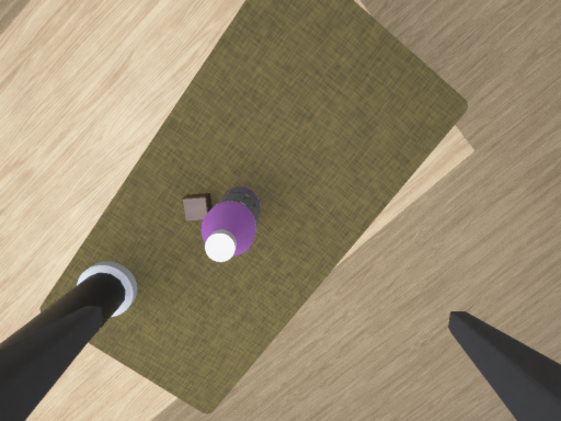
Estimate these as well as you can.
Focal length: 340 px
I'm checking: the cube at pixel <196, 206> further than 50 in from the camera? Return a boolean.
false
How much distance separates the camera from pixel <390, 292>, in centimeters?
Maybe 145.4 cm.
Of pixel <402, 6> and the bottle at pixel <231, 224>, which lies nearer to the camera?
I'd say the bottle at pixel <231, 224>.
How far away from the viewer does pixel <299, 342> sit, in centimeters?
150.1 cm from the camera.
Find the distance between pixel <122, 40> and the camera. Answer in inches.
It's roughly 19.0 in from the lens.
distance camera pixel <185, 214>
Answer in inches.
Depth: 19.7 in.
